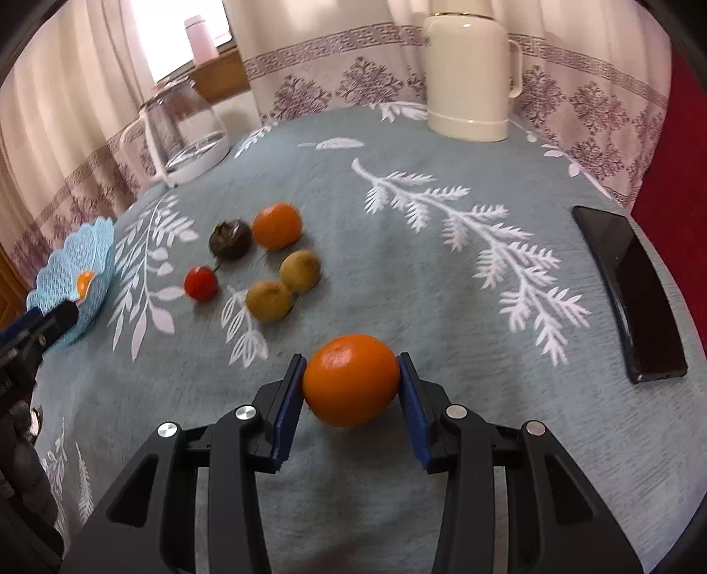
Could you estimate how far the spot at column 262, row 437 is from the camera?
roughly 6.8 cm
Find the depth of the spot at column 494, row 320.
roughly 13.9 cm
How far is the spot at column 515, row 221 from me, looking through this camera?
roughly 18.8 cm
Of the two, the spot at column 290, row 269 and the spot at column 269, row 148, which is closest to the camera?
the spot at column 290, row 269
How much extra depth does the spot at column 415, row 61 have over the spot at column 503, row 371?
roughly 28.3 cm
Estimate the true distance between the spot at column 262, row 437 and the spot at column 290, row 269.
roughly 11.5 cm
